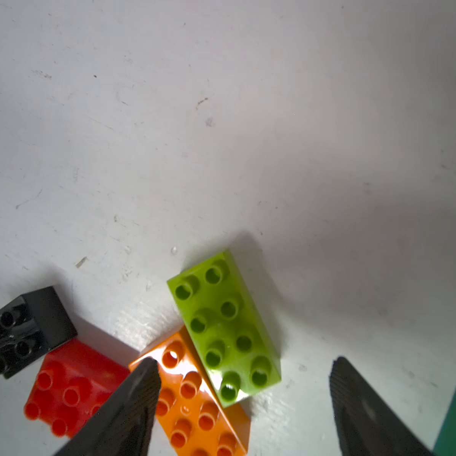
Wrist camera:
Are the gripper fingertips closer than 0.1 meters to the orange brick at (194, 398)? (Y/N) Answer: Y.
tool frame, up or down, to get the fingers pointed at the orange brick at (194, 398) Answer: down
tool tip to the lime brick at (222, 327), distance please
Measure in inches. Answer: 1.2
